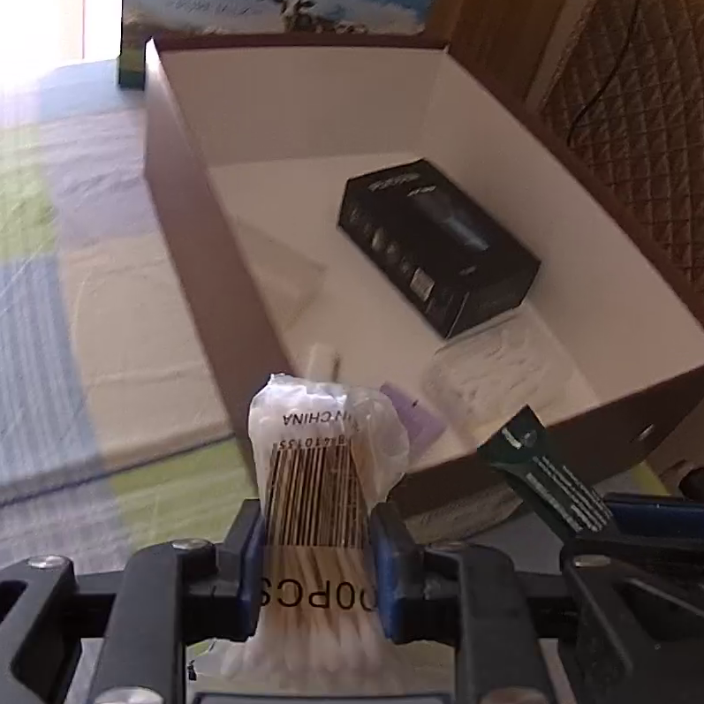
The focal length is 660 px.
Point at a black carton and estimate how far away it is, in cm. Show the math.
Pixel: (426, 234)
Edge pixels: (366, 174), (504, 312)
Size in the image = √((504 - 366)² + (312 - 174)²) = 195 px
Real size ≈ 13.5 cm
Distance = focal length · real size / size in the image = 660 · 13.5 / 195 = 45.7 cm
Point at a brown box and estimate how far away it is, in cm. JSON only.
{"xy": [259, 126], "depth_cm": 48.1}
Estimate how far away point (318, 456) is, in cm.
14.5
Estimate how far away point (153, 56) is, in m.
0.377
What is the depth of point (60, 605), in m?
0.084
